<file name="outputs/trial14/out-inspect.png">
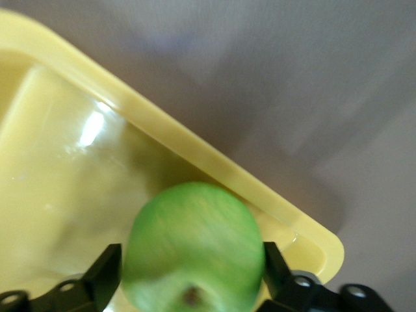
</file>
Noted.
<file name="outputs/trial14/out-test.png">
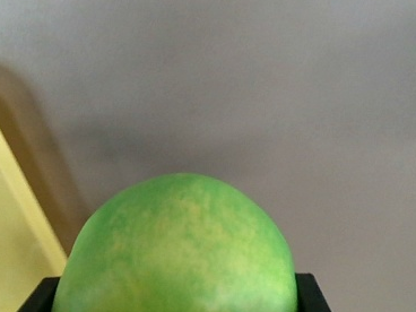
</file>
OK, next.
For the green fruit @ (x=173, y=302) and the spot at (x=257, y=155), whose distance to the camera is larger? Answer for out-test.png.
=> The spot at (x=257, y=155)
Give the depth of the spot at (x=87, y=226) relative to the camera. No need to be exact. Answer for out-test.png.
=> 15 centimeters
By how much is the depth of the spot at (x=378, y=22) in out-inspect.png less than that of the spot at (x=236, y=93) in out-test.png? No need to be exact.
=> 17 centimeters
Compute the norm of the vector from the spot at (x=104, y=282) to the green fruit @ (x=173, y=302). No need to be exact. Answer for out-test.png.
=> 2 centimeters
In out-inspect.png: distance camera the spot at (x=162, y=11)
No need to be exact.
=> 12 centimeters
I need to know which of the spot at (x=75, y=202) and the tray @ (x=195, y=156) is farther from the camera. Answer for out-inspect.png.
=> The spot at (x=75, y=202)
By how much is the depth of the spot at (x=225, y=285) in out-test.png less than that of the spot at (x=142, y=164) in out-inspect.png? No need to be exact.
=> 3 centimeters
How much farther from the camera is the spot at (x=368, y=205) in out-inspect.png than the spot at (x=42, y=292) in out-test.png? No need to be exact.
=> 5 centimeters
